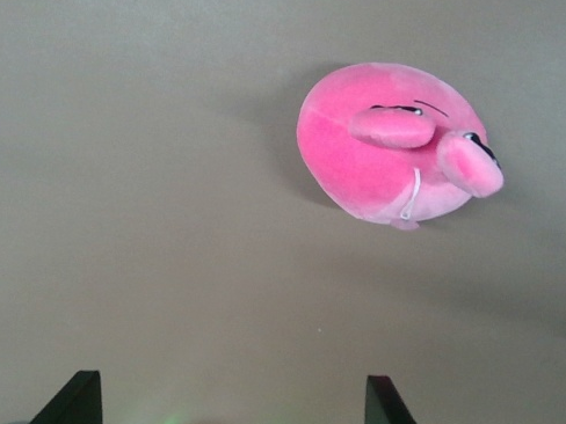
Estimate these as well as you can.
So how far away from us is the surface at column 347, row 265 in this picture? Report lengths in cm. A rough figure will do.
55 centimeters
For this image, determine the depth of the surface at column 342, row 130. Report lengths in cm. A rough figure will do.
40 centimeters
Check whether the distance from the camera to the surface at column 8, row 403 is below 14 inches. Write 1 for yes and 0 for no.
0
